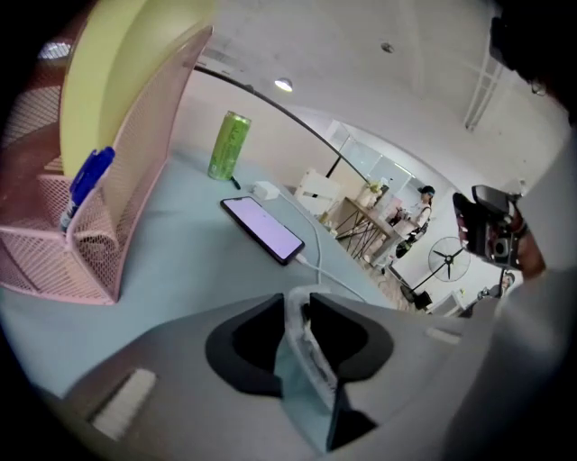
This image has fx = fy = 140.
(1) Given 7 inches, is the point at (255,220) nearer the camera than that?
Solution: No.
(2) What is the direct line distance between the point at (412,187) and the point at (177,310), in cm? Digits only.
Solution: 571.1
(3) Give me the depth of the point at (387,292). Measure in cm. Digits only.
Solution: 176.3
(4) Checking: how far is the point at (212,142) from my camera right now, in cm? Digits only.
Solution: 39.2
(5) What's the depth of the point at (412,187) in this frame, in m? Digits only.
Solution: 3.603
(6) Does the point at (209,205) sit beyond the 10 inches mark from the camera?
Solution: No.
